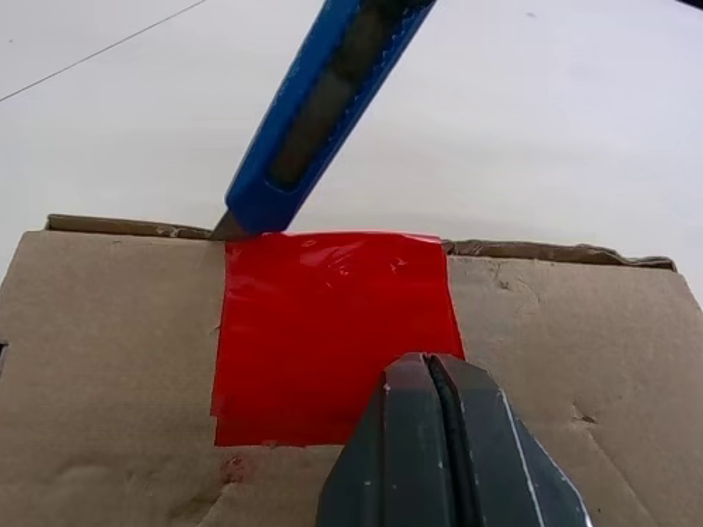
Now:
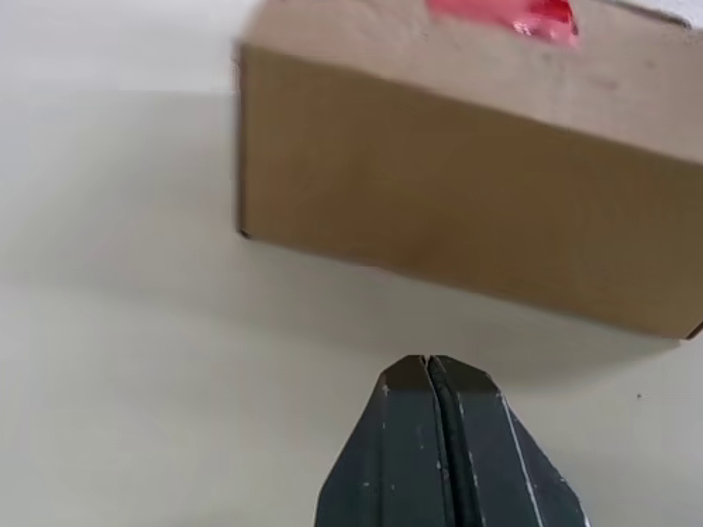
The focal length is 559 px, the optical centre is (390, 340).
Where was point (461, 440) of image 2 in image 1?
on the gripper
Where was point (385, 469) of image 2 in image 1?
on the gripper
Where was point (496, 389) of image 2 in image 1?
on the gripper
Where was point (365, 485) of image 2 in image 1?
on the gripper
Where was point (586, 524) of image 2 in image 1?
on the gripper
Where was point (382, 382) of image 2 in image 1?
on the gripper
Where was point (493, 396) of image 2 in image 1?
on the gripper
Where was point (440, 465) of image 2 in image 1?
on the gripper
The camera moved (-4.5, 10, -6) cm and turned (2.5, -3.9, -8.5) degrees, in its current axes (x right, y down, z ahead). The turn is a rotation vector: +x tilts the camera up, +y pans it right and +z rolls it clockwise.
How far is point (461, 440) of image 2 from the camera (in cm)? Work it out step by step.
In image 1: it moves with the camera, so can't triangulate
Depth: about 6.7 cm
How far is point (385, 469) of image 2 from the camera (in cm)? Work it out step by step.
In image 1: it moves with the camera, so can't triangulate
Depth: about 6.3 cm
